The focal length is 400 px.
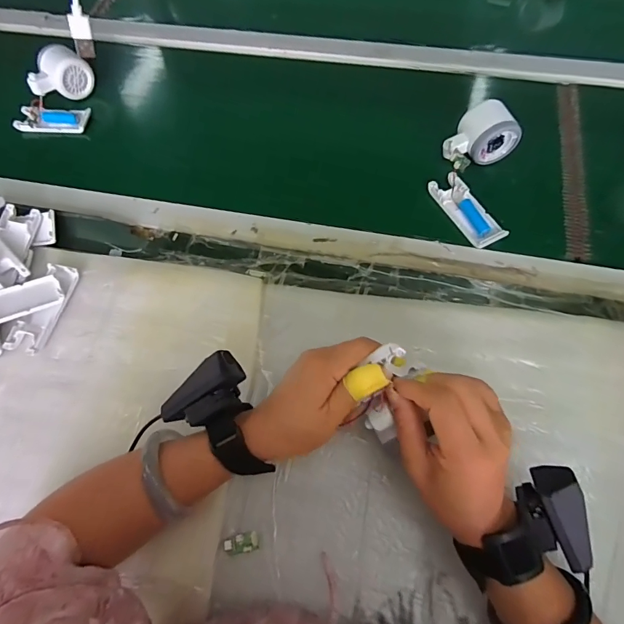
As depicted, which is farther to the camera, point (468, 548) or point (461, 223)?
point (461, 223)

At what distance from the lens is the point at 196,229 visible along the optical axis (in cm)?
48.6

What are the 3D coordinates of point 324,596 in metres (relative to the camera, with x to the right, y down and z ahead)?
(0.010, 0.233, 0.332)

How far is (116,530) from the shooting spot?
0.323m

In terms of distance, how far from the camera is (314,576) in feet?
1.118

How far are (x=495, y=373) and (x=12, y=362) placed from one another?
1.664 feet

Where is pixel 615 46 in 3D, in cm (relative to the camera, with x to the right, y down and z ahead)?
(52.0, -45.5, 69.6)

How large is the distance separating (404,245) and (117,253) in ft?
1.115

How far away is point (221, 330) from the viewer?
0.423 metres

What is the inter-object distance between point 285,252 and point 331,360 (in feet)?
0.661

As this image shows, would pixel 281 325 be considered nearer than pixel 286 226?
Yes

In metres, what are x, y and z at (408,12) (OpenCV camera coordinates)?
(0.169, -0.526, 0.702)

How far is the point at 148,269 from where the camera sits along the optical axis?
1.497 feet

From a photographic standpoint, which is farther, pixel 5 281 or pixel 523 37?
pixel 523 37

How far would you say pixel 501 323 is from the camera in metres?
0.422

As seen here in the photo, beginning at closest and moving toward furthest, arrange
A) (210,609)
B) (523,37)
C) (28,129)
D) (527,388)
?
(210,609), (527,388), (28,129), (523,37)

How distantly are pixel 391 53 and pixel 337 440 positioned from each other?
56.5cm

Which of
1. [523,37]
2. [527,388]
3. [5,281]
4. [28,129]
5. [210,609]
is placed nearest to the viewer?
[210,609]

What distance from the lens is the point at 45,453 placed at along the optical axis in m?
0.395

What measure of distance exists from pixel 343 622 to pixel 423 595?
0.070 metres

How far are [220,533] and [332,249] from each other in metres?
0.310

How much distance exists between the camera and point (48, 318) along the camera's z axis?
43.3cm

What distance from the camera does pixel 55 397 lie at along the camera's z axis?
0.407 meters
